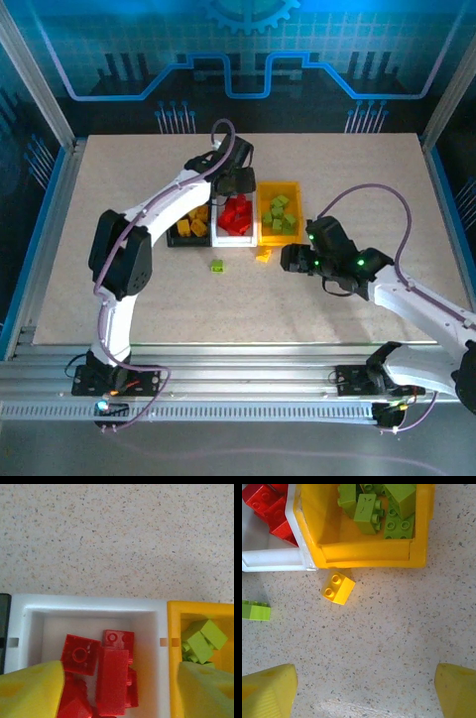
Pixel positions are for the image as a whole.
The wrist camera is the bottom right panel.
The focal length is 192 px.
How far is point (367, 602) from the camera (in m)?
0.225
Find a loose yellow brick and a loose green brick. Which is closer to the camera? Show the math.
Loose yellow brick: at (337, 588), depth ≈ 20.7 cm
Loose green brick: at (252, 611), depth ≈ 24.3 cm
Compare the depths: 20.7 < 24.3
Answer: loose yellow brick
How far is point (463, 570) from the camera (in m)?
0.194
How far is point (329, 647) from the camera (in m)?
0.233
